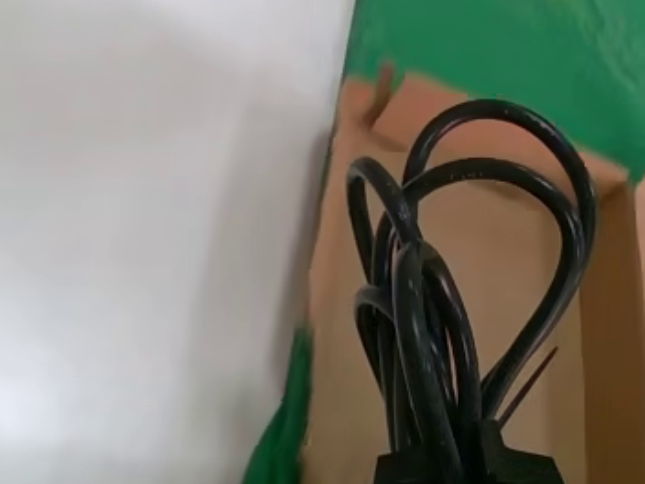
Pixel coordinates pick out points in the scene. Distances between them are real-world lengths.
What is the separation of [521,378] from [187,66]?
0.893 ft

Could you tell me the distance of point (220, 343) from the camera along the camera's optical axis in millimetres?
372

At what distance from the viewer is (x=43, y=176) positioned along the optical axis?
0.372m

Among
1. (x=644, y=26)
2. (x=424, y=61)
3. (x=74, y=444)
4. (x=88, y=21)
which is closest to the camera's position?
(x=74, y=444)

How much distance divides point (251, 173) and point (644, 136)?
341 mm

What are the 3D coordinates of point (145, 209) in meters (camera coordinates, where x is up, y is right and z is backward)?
(0.017, -0.090, -0.385)

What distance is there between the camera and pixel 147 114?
0.407 meters

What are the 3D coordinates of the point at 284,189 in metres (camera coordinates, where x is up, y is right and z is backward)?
(0.031, -0.021, -0.421)

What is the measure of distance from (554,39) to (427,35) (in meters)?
0.129

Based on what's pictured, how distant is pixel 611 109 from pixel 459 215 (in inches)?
8.04

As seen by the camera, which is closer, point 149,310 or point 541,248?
point 149,310

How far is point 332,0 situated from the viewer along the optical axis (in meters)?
0.496

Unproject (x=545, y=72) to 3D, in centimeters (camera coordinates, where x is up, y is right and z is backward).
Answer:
(13.5, 17.7, -54.8)

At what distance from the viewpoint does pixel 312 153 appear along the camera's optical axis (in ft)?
1.439

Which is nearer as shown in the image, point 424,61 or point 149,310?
point 149,310

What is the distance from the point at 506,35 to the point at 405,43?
3.99 inches

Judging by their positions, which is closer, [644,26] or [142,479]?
[142,479]

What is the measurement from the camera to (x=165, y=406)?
0.352m

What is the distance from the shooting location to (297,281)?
0.402 metres

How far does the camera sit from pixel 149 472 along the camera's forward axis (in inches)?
13.32

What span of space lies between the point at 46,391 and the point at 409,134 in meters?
0.243

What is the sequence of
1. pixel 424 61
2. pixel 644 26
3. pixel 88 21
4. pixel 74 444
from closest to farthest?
1. pixel 74 444
2. pixel 88 21
3. pixel 424 61
4. pixel 644 26

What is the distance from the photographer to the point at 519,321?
0.443 metres
